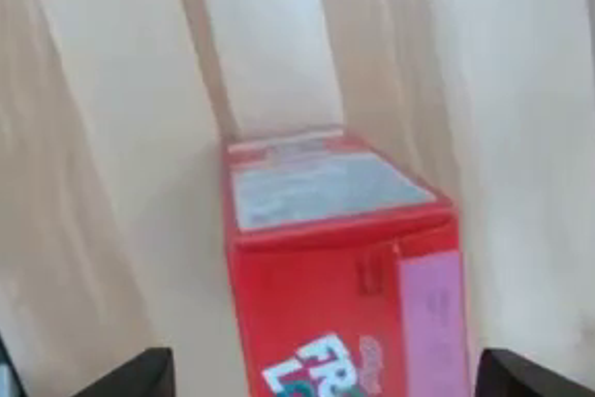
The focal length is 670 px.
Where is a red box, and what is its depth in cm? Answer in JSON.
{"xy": [339, 230], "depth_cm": 11.8}
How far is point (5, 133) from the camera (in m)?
0.220
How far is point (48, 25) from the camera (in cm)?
21.1
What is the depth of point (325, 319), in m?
0.122
